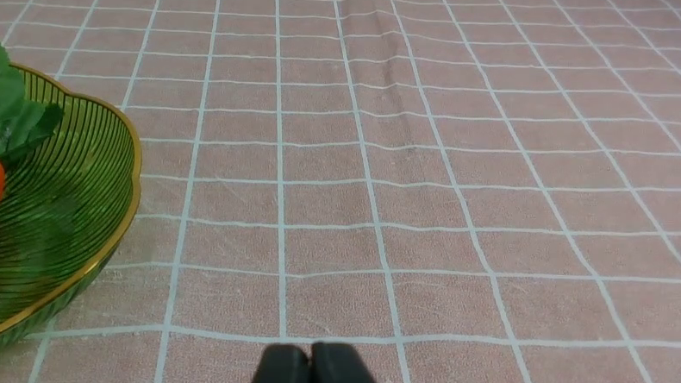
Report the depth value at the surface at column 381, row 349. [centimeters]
Around 31.2 centimeters
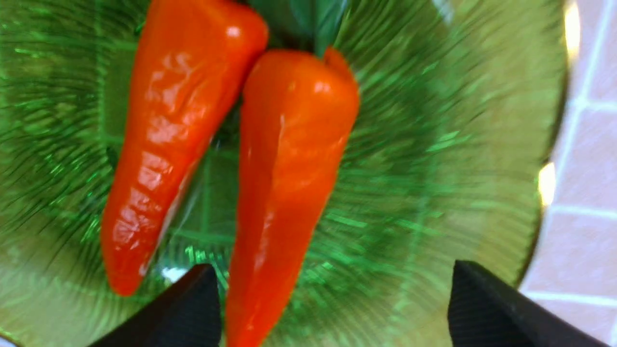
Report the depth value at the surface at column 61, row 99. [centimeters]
Around 16.7 centimeters
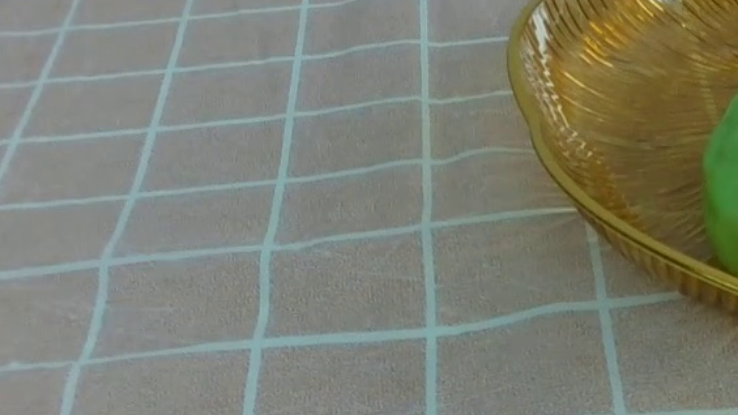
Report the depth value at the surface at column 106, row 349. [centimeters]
Around 33.5 centimeters
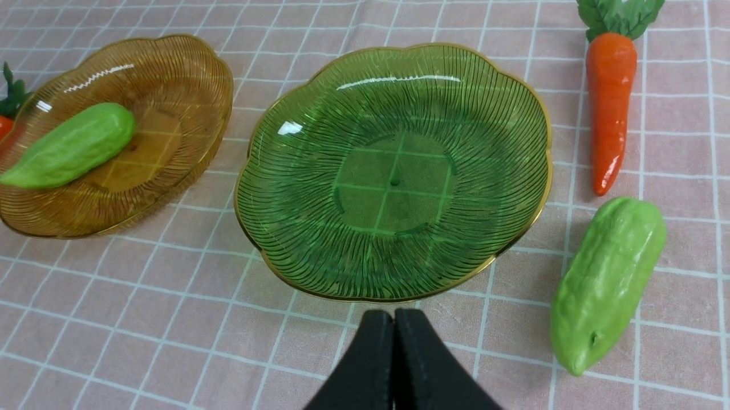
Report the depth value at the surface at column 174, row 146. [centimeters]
Around 49.7 centimeters
